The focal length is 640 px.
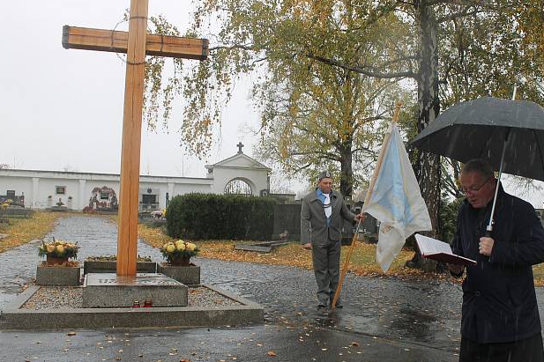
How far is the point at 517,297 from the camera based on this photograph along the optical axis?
349cm

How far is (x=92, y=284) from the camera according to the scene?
7.65 meters

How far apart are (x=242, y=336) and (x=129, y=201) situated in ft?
9.91

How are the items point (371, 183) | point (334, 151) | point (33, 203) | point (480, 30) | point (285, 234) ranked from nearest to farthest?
1. point (371, 183)
2. point (480, 30)
3. point (285, 234)
4. point (334, 151)
5. point (33, 203)

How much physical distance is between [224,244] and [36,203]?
48.2 m

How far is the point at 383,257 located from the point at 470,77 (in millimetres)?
9627

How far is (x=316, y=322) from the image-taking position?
7.91m

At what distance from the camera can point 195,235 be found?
2491cm

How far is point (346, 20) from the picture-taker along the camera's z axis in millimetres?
15007

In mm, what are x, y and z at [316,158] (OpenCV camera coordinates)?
(2391, -1243, 34456)

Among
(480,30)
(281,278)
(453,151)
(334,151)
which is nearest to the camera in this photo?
(453,151)

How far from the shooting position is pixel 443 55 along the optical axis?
1747cm

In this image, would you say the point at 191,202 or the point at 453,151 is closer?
the point at 453,151

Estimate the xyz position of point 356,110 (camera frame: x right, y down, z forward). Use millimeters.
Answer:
(4088, -3406, 30616)

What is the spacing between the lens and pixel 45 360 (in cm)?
567

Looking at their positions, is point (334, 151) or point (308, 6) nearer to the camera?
point (308, 6)

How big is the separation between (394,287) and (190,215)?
46.1ft

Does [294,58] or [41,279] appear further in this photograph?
[294,58]

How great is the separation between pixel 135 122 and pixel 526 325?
22.3 feet

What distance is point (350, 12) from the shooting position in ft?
47.5

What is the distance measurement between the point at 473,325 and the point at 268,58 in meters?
11.9

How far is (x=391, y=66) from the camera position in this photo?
16.3 meters

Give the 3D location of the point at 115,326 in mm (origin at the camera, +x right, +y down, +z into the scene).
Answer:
(-1738, 1622, 7200)
